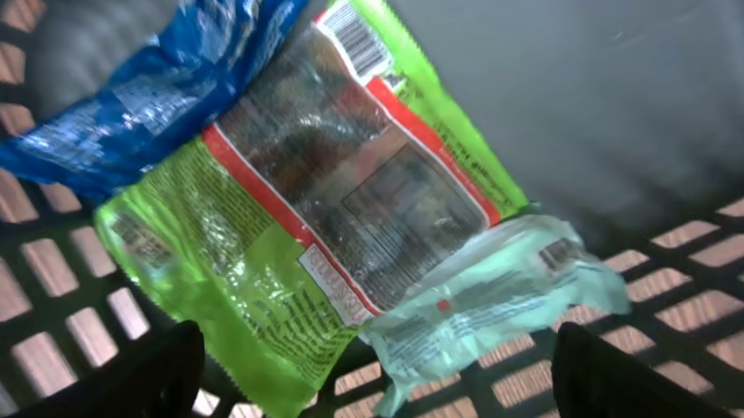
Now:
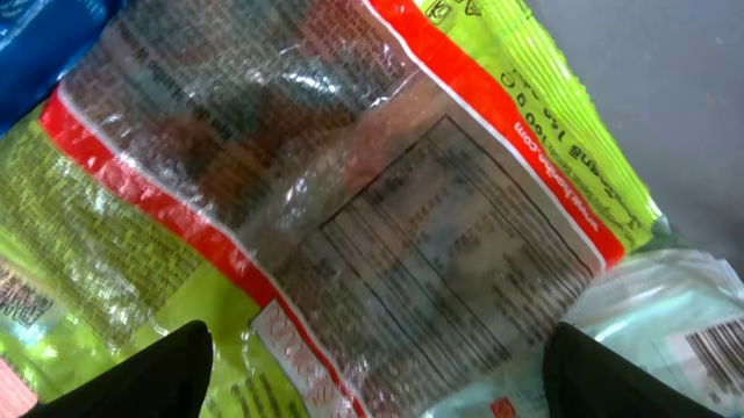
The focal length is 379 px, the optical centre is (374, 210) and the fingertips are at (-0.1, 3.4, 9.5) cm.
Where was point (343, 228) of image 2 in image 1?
[354, 201]
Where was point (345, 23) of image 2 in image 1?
[357, 99]
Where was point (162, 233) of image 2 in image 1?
[255, 204]
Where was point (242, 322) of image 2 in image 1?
[295, 255]
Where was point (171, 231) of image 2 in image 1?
[259, 203]
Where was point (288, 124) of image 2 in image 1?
[326, 148]
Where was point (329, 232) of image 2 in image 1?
[346, 203]
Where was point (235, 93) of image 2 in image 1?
[302, 130]
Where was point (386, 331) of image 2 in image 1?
[378, 253]
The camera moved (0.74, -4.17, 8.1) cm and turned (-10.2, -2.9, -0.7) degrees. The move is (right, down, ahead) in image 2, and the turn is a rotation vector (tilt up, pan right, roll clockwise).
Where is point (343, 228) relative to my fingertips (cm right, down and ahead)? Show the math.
Match in image 1: (354, 201)
Lens distortion: small
With the camera's turn undone = (354, 201) rotated by (10.2, 2.9, 0.7) degrees = (374, 132)
Shift in y = 132 - 228 = -96 px
Pixels from centre = 132 - 210 = -78 px
Depth = (focal length × move down - pixels from centre × move ahead) / shift = (379 × (-4.17) - (-78) × 8.1) / (-96) = (-1580.43 - (-631.8)) / (-96) = -948.63 / (-96) = 9.9 cm
Right of the camera = (x - centre x) × depth / focal length = (343 - 374) × 9.9 / 379 = -0.8 cm
Down from the camera = (y - centre y) × depth / focal length = (228 - 210) × 9.9 / 379 = 0.5 cm
From the fingertips = (right, down, depth) - fingertips = (-0.8, 0.5, 9.9) - (-0.1, 3.4, 9.5) = (-0.7, -2.9, 0.4) cm
Between the fingers? no
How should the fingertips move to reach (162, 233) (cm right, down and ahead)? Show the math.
Match in image 1: (255, 204)
Lens distortion: small
With the camera's turn undone = (255, 204) rotated by (10.2, 2.9, 0.7) degrees = (274, 135)
Shift in x = 274 - 162 = 112 px
Pixels from centre = 274 - 374 = -100 px
Depth = (focal length × move right - pixels from centre × move ahead) / shift = (379 × 0.74 - (-100) × 8.1) / 112 = (280.46 - (-810)) / 112 = 1090.46 / 112 = 9.7 cm
Right of the camera = (x - centre x) × depth / focal length = (162 - 374) × 9.7 / 379 = -5.4 cm
Down from the camera = (y - centre y) × depth / focal length = (233 - 210) × 9.7 / 379 = 0.6 cm
From the fingertips = (right, down, depth) - fingertips = (-5.4, 0.6, 9.7) - (-0.1, 3.4, 9.5) = (-5.3, -2.8, 0.2) cm
Between the fingers? no
